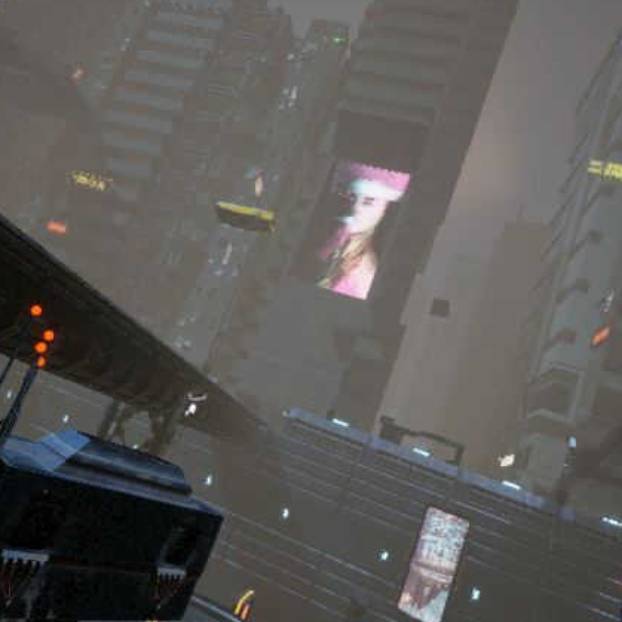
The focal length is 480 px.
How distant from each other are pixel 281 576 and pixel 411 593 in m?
7.95

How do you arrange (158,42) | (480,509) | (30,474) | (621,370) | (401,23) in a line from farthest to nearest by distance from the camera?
(158,42) > (401,23) > (621,370) > (480,509) > (30,474)

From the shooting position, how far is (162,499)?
4758 millimetres

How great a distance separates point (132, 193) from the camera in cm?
5200

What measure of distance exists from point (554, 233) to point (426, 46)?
37803mm

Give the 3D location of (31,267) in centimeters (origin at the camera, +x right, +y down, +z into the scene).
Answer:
(-580, -87, 946)

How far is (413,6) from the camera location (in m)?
55.2

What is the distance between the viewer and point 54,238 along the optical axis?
51.2m

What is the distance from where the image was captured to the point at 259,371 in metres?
44.9

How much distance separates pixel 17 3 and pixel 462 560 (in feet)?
270

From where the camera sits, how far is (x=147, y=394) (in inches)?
646

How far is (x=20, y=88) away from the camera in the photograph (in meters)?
54.1

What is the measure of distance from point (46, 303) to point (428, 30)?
55018mm

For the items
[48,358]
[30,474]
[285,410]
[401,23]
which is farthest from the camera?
[401,23]

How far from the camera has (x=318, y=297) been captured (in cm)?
4720

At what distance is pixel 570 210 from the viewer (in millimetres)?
69383

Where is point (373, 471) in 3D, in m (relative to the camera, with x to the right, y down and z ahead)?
(3.92, 10.47, 30.30)

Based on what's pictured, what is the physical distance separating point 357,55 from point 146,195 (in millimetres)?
31325

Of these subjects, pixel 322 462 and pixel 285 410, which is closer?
pixel 322 462

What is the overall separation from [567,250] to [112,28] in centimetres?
7404

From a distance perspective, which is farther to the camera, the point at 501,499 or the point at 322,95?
the point at 322,95

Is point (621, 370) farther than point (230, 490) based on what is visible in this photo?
Yes

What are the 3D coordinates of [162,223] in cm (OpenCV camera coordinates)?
(-1711, -974, 5396)
